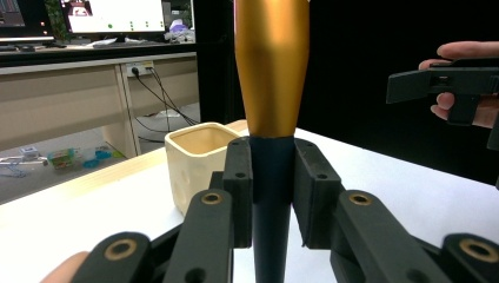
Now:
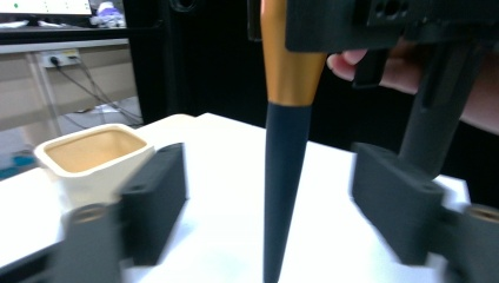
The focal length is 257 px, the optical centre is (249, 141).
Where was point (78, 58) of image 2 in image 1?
[153, 68]
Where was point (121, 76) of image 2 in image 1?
[186, 84]
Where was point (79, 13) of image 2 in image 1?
[156, 30]
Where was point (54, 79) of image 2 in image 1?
[133, 86]
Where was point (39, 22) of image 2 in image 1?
[125, 39]
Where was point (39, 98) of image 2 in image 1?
[121, 102]
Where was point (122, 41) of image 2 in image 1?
[191, 54]
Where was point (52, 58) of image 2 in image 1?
[133, 68]
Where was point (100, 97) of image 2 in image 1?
[167, 102]
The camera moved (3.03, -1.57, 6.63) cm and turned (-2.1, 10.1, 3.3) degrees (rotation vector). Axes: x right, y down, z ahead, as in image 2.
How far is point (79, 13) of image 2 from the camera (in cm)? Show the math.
Same point in image 1: (156, 30)
Lens distortion: small
Corrected for the turn = (156, 30) rotated by (2.1, -10.1, -3.3) degrees = (91, 16)
Shift in x = 91 - 79 = 12 px
Pixels from centre = 91 - 249 = -158 px
Depth = (focal length × move right - pixels from centre × move ahead) / shift = (257 × 3.03 - (-158) × 6.63) / 12 = (778.71 - (-1047.54)) / 12 = 1826.25 / 12 = 152.2 cm
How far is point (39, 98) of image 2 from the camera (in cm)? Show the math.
Same point in image 1: (121, 102)
Lens distortion: small
Corrected for the turn = (121, 102) rotated by (2.1, -10.1, -3.3) degrees = (55, 97)
Shift in x = 55 - 39 = 16 px
Pixels from centre = 55 - 249 = -194 px
Depth = (focal length × move right - pixels from centre × move ahead) / shift = (257 × 3.03 - (-194) × 6.63) / 16 = (778.71 - (-1286.22)) / 16 = 2064.93 / 16 = 129.1 cm
